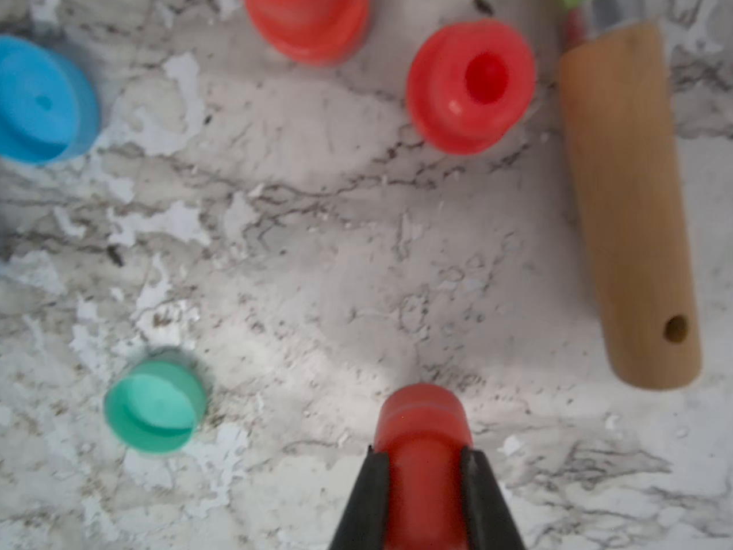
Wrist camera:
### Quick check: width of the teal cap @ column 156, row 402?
That'd be about 0.029 m.

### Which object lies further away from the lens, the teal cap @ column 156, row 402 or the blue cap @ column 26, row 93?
The teal cap is further away.

